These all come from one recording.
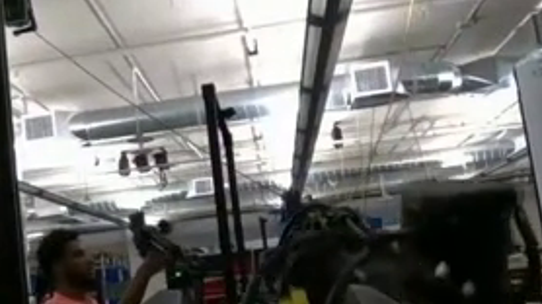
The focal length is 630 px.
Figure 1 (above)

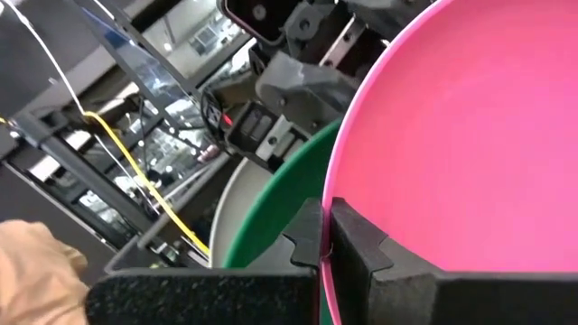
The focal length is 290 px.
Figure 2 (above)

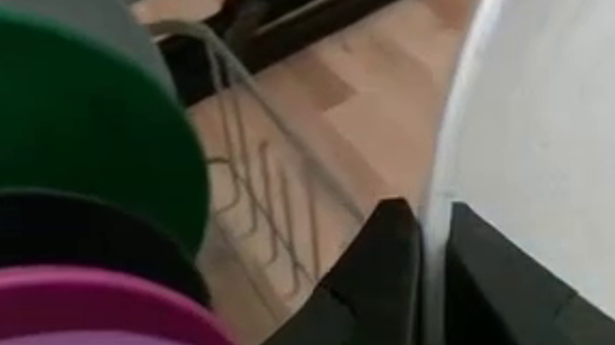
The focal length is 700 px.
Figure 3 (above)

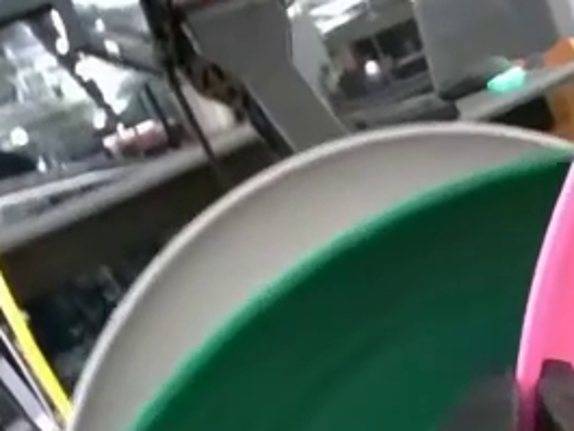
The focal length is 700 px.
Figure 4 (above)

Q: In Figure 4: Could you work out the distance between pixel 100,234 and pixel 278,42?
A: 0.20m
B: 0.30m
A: B
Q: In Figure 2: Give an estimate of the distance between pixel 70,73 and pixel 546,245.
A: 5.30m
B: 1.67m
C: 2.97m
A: C
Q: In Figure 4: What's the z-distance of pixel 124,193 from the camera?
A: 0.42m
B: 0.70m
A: B
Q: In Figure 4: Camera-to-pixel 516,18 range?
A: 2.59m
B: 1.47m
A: B
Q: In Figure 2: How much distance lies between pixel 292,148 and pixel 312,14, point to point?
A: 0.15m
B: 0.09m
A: B
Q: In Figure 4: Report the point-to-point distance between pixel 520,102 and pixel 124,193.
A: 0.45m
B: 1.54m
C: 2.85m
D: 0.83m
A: A
